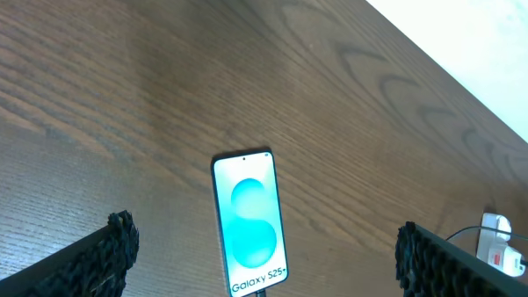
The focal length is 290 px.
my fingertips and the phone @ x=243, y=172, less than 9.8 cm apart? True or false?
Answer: false
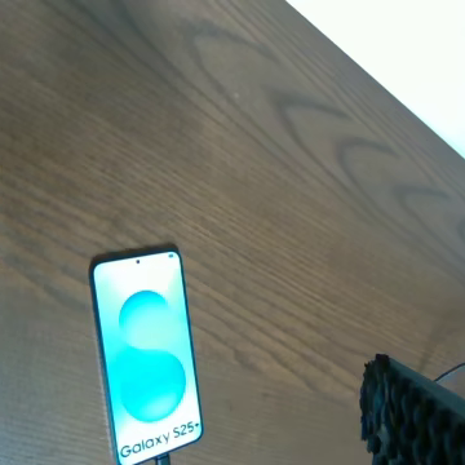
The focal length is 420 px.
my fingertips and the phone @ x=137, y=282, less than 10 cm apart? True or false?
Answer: false
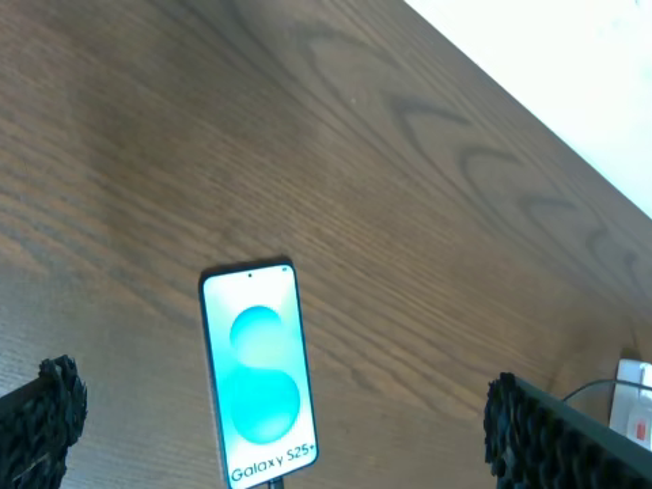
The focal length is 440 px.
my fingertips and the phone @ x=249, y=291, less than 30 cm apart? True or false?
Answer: true
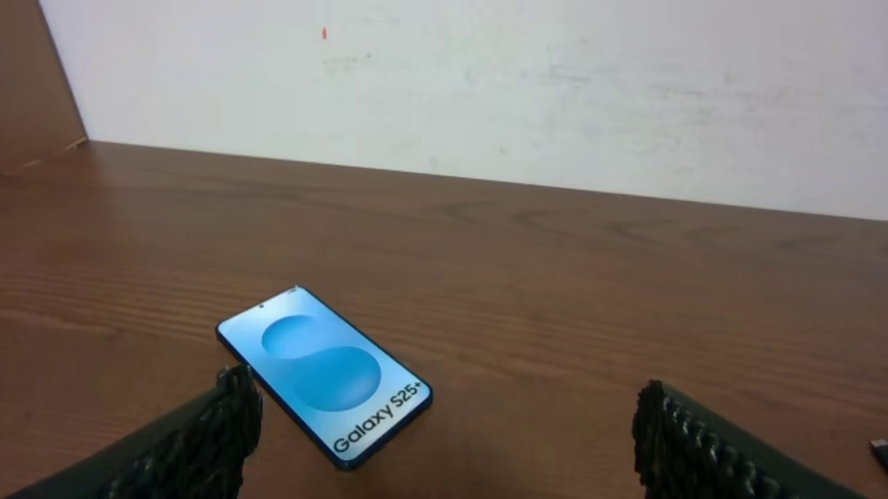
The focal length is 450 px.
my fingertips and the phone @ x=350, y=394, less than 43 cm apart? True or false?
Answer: true
